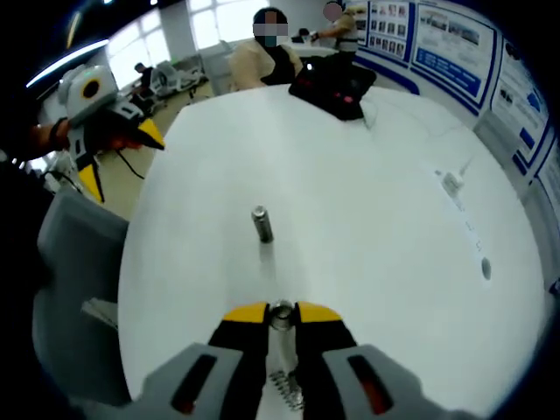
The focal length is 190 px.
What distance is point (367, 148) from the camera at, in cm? around 29.9 cm
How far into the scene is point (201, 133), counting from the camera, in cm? around 36.2 cm
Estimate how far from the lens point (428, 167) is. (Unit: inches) around 10.7 in
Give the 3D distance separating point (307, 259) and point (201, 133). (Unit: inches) around 14.1 in
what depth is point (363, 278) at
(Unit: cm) around 18.2 cm
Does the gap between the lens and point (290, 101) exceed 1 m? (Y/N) N
